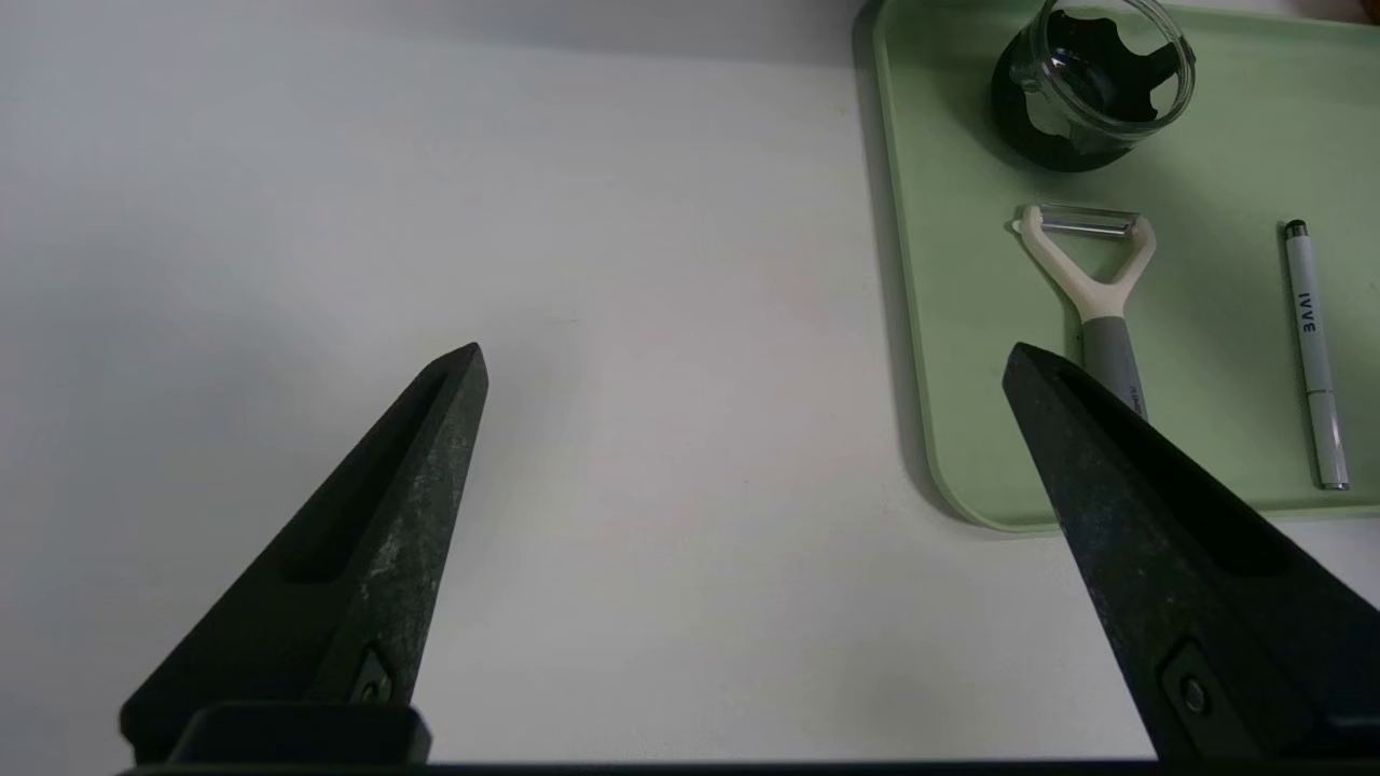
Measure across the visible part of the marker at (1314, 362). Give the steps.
True span ≈ 13.6 cm
Endpoints: (1292, 221), (1335, 489)
Apparent span = sqrt((1335 - 1292)^2 + (489 - 221)^2) = 271 px
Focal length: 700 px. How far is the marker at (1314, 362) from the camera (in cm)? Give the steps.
Distance from the camera = focal length * true span / apparent span = 700 * 13.6 / 271 = 35.1 cm
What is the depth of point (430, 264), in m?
0.278
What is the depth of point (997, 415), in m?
0.304
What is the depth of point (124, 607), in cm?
23.3
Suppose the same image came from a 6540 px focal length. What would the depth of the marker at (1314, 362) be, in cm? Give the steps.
Distance from the camera = focal length * true span / apparent span = 6540 * 13.6 / 271 = 328.2 cm
